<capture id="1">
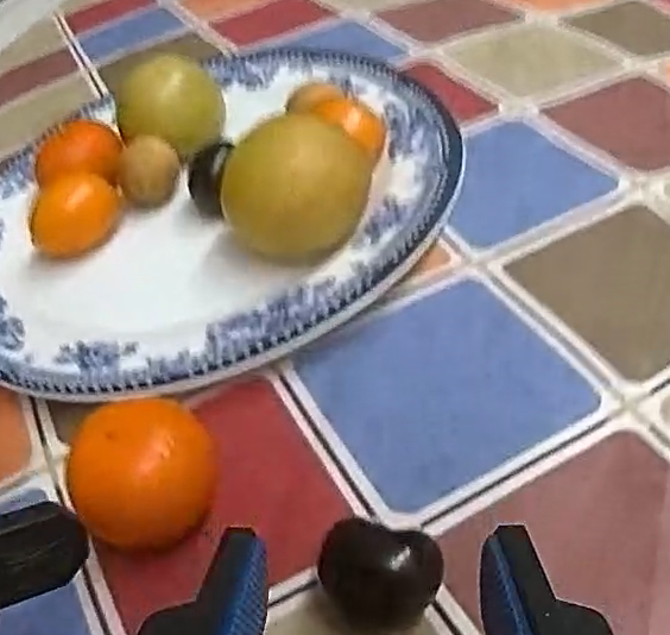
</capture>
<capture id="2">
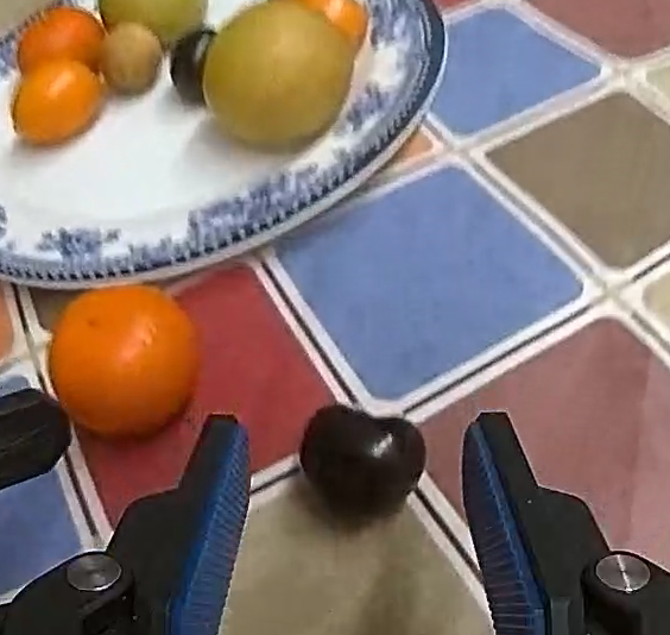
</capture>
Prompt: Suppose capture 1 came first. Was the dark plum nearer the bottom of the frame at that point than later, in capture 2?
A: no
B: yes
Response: B

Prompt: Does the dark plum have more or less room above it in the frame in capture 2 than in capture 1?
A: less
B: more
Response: A

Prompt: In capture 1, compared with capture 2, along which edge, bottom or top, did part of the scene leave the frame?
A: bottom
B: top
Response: A

